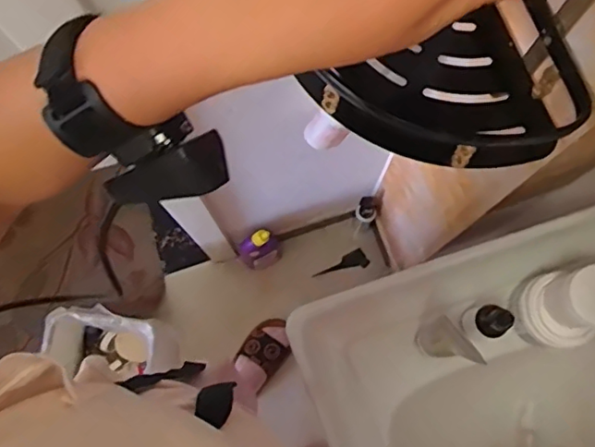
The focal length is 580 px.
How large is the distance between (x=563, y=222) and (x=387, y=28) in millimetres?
549

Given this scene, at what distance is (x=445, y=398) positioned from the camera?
809mm

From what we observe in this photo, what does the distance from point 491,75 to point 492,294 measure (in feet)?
0.90

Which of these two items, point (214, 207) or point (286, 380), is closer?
point (214, 207)

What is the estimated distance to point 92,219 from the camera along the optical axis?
147.4 centimetres

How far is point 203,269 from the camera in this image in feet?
4.87

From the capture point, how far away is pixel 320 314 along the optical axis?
2.216 ft

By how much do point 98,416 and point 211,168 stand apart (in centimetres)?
14.2

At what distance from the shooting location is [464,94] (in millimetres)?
570

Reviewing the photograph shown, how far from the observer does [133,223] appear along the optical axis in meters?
1.49

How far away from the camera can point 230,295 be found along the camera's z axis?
1.51m

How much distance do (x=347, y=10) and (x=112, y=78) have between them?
111mm

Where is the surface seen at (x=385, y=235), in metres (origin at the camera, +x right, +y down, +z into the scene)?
(0.215, 0.030, 1.419)

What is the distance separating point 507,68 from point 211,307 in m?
1.09

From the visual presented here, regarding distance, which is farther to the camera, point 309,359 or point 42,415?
point 309,359

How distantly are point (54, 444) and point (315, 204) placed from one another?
1.05m

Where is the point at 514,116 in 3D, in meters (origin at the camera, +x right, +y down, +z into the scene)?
(0.209, -0.103, 0.563)

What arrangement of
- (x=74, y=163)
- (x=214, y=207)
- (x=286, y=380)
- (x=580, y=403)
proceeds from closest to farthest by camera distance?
(x=74, y=163) < (x=580, y=403) < (x=214, y=207) < (x=286, y=380)

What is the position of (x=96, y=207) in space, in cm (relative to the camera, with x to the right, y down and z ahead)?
(-51.0, -4.1, 148.4)

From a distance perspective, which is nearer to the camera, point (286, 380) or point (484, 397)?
point (484, 397)

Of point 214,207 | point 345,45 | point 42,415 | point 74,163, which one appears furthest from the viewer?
point 214,207

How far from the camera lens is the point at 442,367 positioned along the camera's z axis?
688 millimetres

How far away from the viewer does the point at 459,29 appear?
0.59 meters
